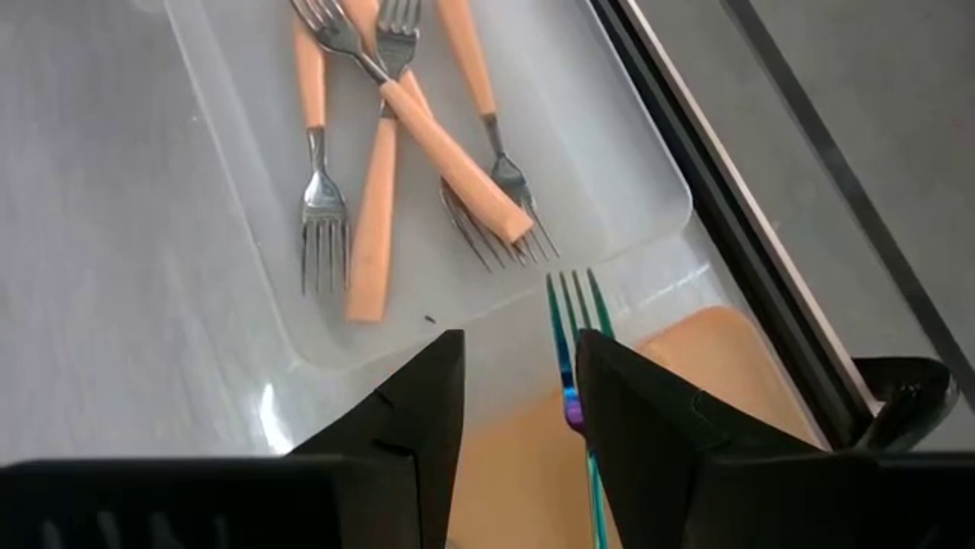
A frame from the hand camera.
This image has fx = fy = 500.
Query: What lateral offset do the fingertips have to make up to be aligned with the teal-handled fork? Roughly is fine.
Result: right: 36 mm
Query: Please tell me how far I should go up or down in the gripper's frame to center on the white tray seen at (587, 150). Roughly is fine.
Result: up: 21 mm
Query: With 100 mm more along my pointing direction, would I still be short of the white tray? Write 1 for yes and 0 for no.
Result: 1
Query: How far must you still advance to be level with the teal-handled fork? Roughly is fine.
Result: 90 mm
